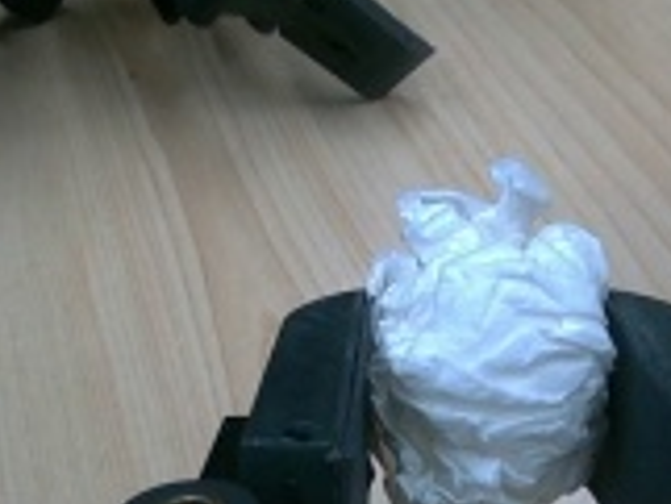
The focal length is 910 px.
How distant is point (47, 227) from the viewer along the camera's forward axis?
0.257m

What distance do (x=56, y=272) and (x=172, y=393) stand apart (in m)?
0.054

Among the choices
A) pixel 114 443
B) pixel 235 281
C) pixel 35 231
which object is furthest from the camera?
pixel 35 231

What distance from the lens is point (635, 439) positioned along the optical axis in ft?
0.279

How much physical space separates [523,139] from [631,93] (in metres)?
0.039

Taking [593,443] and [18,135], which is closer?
[593,443]

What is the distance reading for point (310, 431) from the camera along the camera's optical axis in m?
0.074

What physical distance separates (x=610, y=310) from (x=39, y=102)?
0.780 feet

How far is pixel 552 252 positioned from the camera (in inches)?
3.81

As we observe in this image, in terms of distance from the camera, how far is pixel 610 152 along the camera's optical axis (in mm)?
253

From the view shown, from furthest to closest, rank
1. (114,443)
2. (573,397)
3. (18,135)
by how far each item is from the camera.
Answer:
(18,135), (114,443), (573,397)

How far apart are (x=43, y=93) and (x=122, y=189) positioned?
0.056 metres

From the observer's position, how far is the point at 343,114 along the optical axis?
0.275 metres

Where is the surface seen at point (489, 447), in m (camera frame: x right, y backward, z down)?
(0.016, -0.090, 0.020)

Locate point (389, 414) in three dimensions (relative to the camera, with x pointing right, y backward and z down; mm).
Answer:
(6, -94, 17)

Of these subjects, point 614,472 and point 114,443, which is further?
point 114,443

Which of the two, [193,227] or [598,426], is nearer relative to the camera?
[598,426]

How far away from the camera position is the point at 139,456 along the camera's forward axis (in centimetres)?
20.4

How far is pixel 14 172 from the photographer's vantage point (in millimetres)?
273

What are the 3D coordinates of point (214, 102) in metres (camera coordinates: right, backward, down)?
(-0.036, -0.285, -0.046)

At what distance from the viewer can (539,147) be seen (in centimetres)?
25.8

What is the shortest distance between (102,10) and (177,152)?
0.274 feet

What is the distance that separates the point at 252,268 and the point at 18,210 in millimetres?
73
